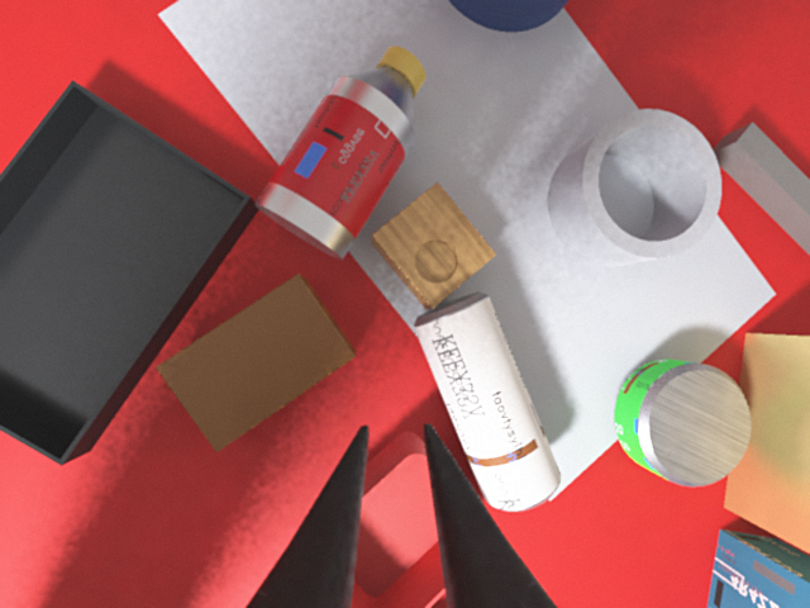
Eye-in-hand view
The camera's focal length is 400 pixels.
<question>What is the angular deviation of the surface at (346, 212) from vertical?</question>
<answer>Around 47 deg</answer>
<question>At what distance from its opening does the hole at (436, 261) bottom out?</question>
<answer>Around 0.5 centimeters</answer>
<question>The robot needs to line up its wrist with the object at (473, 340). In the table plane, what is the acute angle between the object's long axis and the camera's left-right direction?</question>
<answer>Around 67 deg</answer>
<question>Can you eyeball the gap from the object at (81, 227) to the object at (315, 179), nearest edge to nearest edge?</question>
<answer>Around 0.9 centimeters</answer>
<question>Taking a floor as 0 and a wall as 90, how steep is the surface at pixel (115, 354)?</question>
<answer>Around 0 deg</answer>
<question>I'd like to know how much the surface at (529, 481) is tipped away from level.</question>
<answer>Around 1 deg</answer>
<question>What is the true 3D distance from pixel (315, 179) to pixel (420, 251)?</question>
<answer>Around 8.2 centimeters</answer>
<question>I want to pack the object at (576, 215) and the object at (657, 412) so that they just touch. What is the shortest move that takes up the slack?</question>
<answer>Around 7.6 centimeters</answer>
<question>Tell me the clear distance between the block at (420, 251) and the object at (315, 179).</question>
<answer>Around 0.7 centimeters</answer>
